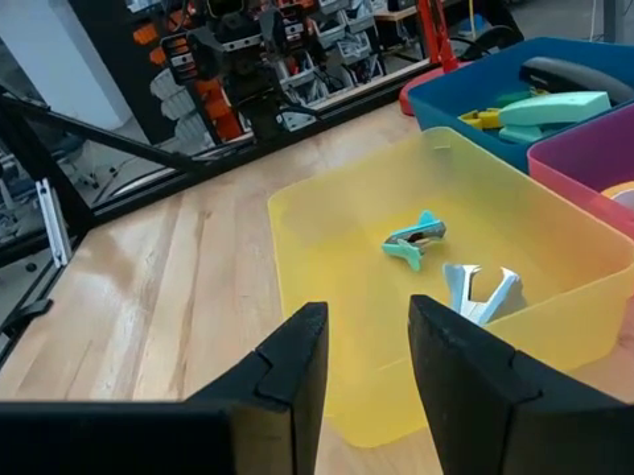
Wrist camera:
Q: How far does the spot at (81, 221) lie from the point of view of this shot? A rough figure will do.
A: 0.67 m.
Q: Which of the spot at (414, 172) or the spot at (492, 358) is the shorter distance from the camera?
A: The spot at (492, 358).
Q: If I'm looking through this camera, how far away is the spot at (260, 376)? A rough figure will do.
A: 0.06 m.
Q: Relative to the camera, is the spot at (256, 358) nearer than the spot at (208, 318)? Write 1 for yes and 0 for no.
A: 1
